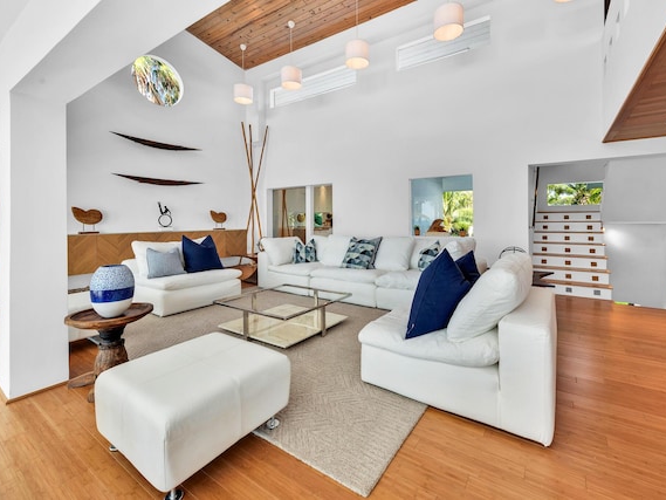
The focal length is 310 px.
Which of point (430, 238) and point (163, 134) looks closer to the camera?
point (430, 238)

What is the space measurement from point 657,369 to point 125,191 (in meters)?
6.63

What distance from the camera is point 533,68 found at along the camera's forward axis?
403 cm

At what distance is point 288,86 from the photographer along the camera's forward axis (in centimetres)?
469

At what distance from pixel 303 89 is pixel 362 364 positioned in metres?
5.73

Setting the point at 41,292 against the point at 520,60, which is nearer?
the point at 41,292

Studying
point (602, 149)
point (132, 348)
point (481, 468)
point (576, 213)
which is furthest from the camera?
point (576, 213)

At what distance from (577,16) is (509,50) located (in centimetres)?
76

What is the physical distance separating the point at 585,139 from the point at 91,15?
4835 mm

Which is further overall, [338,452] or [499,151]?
[499,151]

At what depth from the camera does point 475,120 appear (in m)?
4.46

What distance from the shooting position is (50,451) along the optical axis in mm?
1578

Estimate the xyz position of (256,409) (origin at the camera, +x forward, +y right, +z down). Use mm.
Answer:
(1535, -371, 781)

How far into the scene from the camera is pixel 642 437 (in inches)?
61.0

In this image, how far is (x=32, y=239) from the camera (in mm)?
2094

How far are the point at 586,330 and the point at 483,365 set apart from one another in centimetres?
221

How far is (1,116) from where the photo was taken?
2147mm

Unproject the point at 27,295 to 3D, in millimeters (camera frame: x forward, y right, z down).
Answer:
(2083, -1980, 297)

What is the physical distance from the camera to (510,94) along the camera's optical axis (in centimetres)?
420

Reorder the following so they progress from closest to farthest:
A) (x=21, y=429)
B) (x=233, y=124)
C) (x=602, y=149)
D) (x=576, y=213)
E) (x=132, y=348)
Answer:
(x=21, y=429), (x=132, y=348), (x=602, y=149), (x=576, y=213), (x=233, y=124)

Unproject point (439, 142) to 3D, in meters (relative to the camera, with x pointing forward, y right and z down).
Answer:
(4.76, 1.66, -1.67)

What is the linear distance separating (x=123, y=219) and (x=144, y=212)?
1.12ft

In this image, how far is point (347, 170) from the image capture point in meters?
5.72
